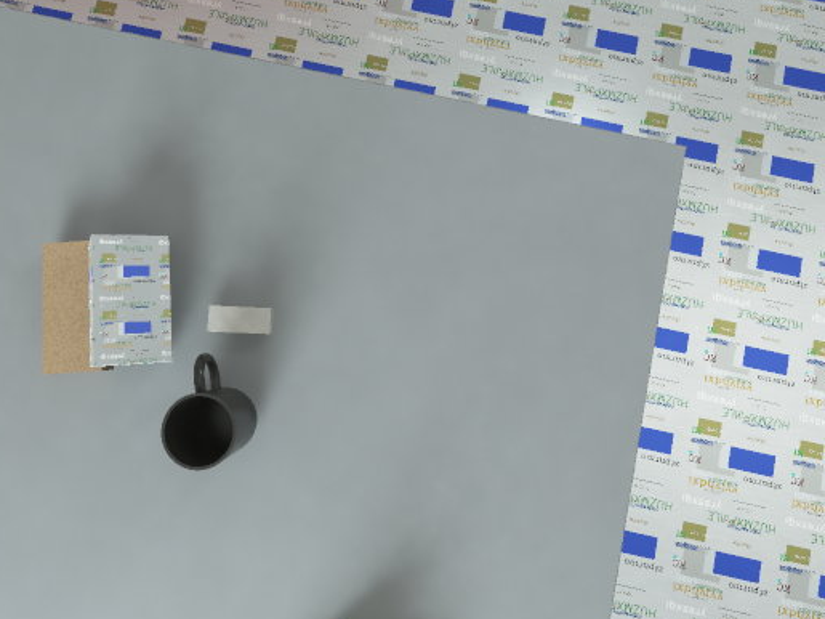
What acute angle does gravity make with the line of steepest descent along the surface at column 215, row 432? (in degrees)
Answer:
90°
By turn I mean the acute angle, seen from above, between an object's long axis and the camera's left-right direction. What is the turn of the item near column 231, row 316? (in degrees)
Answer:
2°
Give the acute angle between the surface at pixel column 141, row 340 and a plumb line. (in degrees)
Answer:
62°
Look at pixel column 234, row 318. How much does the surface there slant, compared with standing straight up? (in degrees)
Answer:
90°
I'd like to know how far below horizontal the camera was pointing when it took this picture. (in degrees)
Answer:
85°
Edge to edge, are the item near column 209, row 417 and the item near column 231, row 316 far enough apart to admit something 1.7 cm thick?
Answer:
yes
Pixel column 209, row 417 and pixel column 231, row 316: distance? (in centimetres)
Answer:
10.8 cm
